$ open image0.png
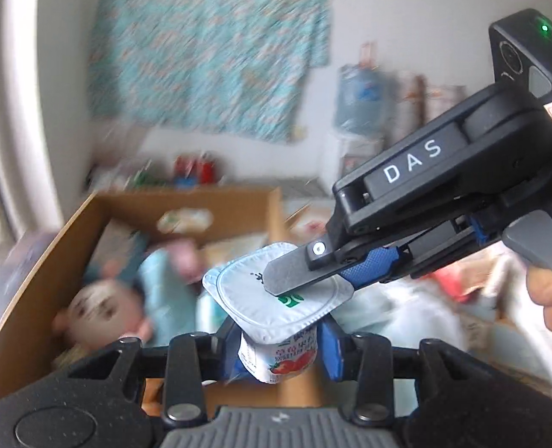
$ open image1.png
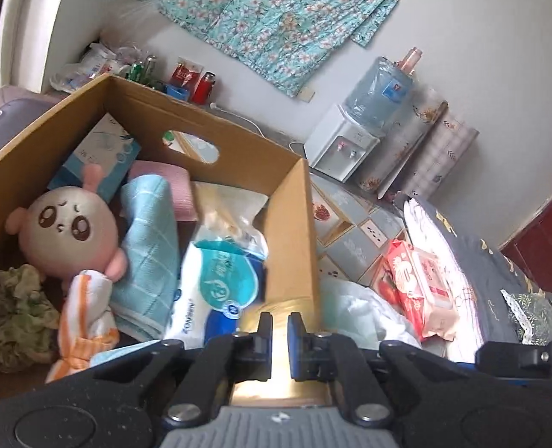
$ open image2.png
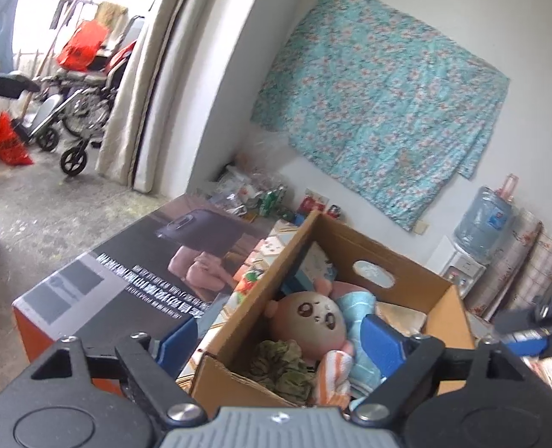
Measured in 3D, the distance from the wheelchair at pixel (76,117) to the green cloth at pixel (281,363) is 1.60 m.
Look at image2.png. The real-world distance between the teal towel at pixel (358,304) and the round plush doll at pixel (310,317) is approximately 0.10 m.
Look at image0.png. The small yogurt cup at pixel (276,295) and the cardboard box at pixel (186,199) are 0.36 m apart.
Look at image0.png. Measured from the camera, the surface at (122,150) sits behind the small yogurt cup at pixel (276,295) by 1.61 m.
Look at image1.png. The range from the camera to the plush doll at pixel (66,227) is 0.22 m.
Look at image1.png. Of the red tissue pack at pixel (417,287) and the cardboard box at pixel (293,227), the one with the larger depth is the red tissue pack.
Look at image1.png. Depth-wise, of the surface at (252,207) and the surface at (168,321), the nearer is the surface at (168,321).
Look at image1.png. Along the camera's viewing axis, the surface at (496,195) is 2.15 m out.
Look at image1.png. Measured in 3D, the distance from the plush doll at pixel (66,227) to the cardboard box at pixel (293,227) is 0.22 m.
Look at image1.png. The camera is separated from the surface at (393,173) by 1.90 m.
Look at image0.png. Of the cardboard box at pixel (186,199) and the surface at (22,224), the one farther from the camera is the surface at (22,224).
